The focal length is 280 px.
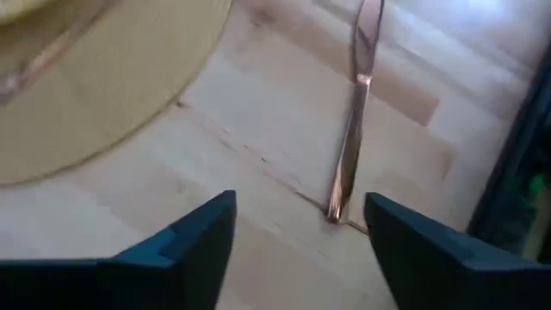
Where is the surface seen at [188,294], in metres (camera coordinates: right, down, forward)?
(-0.020, 0.031, 0.062)

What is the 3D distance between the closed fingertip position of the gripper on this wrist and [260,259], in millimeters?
96

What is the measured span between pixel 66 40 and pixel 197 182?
148mm

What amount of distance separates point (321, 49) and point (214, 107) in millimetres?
96

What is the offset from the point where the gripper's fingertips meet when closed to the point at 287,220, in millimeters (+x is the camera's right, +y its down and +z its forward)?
(-3, 26, 85)

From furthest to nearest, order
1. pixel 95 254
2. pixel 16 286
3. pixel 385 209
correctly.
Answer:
1. pixel 95 254
2. pixel 385 209
3. pixel 16 286

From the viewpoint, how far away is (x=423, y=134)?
215mm

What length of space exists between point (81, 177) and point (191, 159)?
75 mm

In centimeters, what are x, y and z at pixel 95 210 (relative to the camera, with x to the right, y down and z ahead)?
(-12.1, 3.6, 18.7)

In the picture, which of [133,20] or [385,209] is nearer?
[385,209]

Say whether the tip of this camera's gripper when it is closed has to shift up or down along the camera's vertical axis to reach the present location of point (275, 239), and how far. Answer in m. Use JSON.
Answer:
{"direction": "down", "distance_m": 0.038}

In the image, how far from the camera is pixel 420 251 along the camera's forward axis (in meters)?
0.072

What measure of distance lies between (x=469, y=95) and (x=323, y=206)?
15.2cm

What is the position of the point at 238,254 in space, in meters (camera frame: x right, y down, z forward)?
(-0.025, 0.066, 0.188)

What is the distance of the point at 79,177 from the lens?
7.50 inches

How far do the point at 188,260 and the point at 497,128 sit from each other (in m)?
0.256

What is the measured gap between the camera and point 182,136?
20.1 centimetres

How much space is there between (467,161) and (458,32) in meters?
0.113

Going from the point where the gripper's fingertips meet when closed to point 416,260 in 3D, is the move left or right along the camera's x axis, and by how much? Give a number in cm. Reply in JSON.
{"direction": "right", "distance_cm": 2.7}

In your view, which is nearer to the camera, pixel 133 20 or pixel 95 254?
pixel 95 254

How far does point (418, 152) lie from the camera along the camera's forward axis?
211mm

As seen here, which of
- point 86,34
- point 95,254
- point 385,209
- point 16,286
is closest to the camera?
point 16,286

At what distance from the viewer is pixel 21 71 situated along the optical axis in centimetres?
20.2

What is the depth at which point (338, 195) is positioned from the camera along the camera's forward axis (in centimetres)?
20.0

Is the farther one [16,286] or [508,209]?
[508,209]

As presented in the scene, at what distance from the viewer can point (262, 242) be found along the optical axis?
0.191 metres

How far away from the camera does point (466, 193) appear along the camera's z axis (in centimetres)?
20.7
